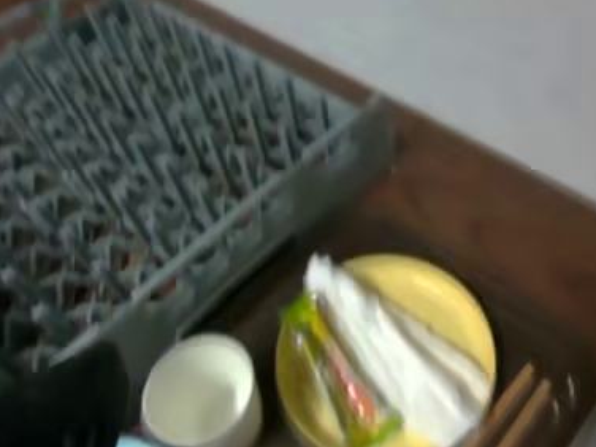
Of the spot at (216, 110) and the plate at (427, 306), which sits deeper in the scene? the spot at (216, 110)
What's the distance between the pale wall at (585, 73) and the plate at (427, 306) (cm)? 25.4 cm
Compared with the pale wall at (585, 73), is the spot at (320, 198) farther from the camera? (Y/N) Y
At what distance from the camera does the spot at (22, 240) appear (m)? 0.587 m
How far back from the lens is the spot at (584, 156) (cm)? 47.3 cm
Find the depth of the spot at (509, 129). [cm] 52.7 cm
